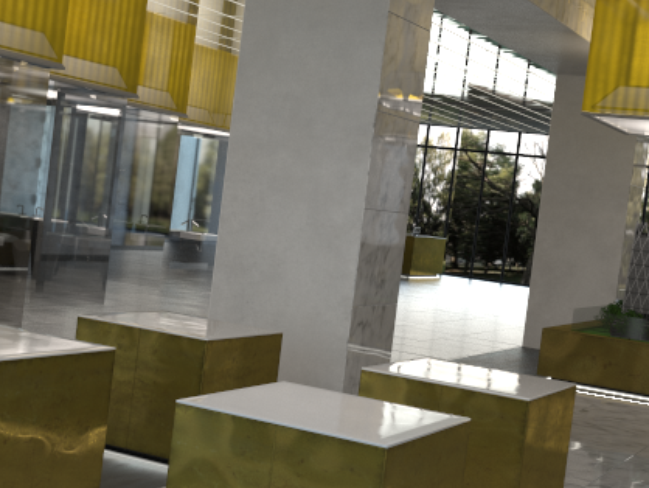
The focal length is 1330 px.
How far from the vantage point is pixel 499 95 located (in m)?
38.7

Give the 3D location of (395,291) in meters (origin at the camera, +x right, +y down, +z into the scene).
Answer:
(0.73, 0.52, 14.89)

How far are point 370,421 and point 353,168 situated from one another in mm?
6167

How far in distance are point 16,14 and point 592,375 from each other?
33.4 feet

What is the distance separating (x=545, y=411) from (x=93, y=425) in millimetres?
3442

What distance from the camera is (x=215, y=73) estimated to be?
33732 millimetres

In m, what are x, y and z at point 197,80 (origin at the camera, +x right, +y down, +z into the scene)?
(-3.17, -4.08, 32.94)

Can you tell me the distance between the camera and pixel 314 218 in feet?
45.7

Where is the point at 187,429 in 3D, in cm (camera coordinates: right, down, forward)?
(-80, 107, 762)

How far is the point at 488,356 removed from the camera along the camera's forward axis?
954 inches

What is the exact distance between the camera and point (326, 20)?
1390 cm

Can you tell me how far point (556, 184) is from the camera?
27.0 m

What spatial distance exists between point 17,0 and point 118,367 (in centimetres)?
840

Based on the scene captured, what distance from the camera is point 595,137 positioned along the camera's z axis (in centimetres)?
2671

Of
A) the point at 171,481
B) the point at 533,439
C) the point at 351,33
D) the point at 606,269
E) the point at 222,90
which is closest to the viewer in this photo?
the point at 171,481

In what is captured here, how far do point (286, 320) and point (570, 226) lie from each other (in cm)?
1384

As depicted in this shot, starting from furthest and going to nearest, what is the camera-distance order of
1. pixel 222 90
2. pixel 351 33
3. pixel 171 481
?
pixel 222 90, pixel 351 33, pixel 171 481

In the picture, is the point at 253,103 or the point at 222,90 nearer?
the point at 253,103

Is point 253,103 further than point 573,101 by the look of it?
No

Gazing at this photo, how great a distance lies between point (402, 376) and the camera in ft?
33.8

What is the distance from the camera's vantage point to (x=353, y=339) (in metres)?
13.9

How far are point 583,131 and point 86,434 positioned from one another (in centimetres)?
1899

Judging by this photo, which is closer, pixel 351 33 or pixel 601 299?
pixel 351 33
